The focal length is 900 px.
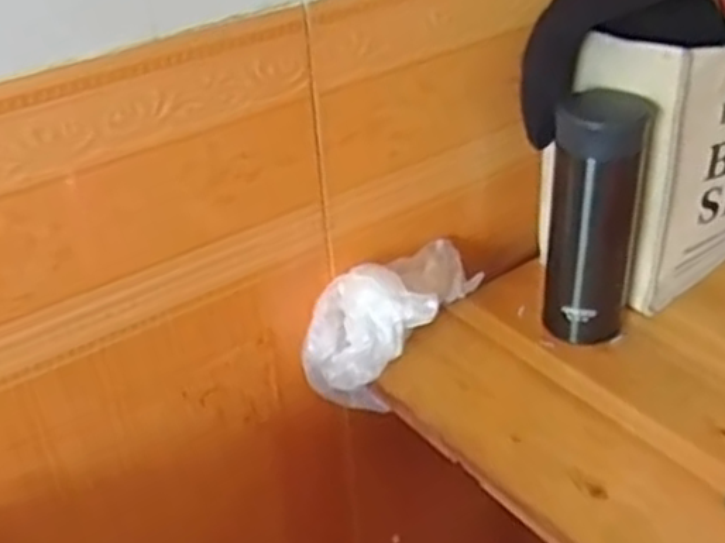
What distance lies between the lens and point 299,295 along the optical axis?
28.18 inches

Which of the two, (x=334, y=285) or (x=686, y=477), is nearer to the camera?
(x=686, y=477)

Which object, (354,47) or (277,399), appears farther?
(277,399)

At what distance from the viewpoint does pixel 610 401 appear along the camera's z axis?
2.156 ft

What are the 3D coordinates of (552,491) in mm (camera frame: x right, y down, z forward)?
(123, 143, 582)

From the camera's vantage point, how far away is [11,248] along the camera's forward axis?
0.54 meters

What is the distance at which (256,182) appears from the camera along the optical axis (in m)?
0.63

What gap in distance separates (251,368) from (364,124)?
0.686 feet

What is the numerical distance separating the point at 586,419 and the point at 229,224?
0.29 metres

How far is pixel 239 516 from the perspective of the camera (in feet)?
2.55

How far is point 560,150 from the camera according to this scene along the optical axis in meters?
0.65

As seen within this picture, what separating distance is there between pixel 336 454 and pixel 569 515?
29.1 centimetres

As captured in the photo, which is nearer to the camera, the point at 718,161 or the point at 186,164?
the point at 186,164

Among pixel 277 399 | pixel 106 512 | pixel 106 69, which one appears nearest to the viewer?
pixel 106 69

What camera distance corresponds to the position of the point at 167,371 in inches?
25.78

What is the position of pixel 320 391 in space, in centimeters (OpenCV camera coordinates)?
(-3.3, 9.6, 72.1)

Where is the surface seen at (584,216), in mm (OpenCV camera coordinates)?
(165, -41, 661)

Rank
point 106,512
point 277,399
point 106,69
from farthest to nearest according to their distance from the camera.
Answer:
point 277,399, point 106,512, point 106,69

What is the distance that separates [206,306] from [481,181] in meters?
0.30

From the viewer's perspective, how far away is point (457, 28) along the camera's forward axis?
681 millimetres

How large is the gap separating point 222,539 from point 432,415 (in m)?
0.24

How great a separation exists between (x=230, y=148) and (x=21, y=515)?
28.9 cm

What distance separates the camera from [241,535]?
31.07 inches
